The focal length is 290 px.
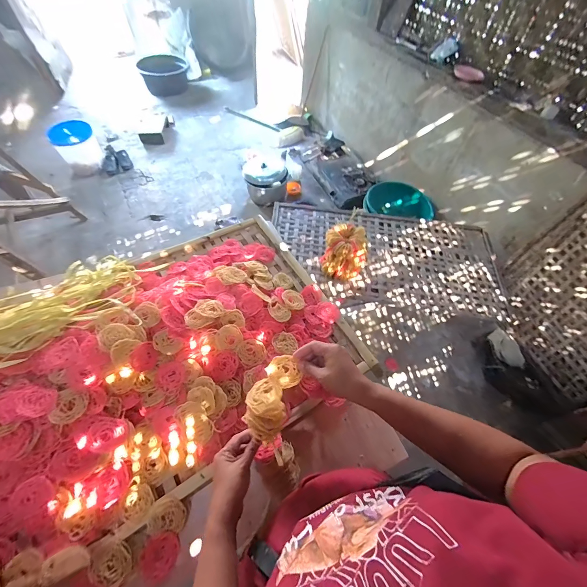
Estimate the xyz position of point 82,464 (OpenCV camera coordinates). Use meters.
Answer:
(-0.390, 0.316, 0.531)

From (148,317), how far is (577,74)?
1.982 metres

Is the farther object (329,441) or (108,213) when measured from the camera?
(108,213)

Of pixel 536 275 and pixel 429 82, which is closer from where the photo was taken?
pixel 536 275

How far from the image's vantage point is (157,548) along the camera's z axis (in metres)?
0.508

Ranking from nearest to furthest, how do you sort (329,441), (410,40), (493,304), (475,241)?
(329,441) < (493,304) < (475,241) < (410,40)

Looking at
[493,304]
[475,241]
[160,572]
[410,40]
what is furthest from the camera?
[410,40]

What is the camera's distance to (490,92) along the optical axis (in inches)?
61.18

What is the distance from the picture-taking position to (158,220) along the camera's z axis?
2.110 metres

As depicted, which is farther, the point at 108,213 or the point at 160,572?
the point at 108,213

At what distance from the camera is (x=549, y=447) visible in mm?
1364

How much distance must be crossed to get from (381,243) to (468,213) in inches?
25.96

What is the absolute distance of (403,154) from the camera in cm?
208.4

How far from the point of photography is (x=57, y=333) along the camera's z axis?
0.632 m

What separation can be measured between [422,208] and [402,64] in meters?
0.897

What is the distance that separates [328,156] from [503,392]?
2.117m

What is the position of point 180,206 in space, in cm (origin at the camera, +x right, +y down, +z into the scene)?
(-85.6, -65.6, 217.9)

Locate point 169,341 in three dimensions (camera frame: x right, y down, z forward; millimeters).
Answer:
(-285, 110, 661)

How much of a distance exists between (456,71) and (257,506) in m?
2.263

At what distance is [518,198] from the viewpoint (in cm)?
151.6

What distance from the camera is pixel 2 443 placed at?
518mm

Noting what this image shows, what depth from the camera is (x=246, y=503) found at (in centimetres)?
56.3

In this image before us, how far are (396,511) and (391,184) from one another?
2132mm
